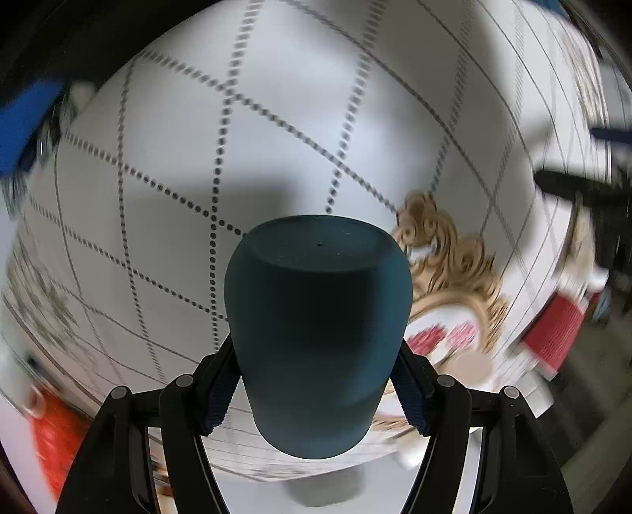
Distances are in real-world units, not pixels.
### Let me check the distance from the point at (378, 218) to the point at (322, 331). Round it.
Approximately 9cm.

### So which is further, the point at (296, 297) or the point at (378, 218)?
The point at (378, 218).

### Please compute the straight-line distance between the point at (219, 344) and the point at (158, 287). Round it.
Approximately 6cm.

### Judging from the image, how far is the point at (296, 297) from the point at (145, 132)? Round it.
Approximately 12cm.

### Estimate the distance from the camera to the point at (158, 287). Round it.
Approximately 14cm.

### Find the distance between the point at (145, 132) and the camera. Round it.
Approximately 9cm.

